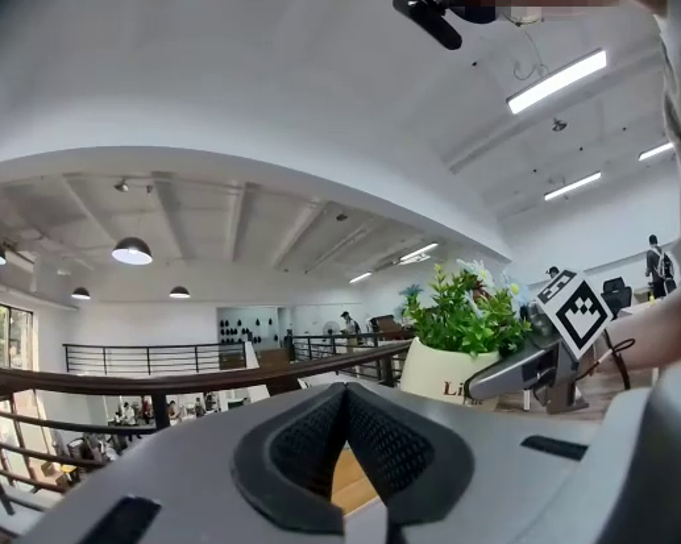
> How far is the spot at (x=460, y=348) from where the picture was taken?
approx. 191 millimeters
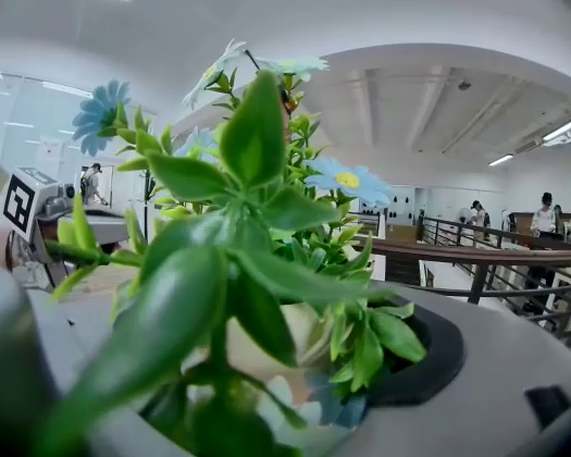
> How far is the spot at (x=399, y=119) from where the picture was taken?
approx. 3306 millimeters
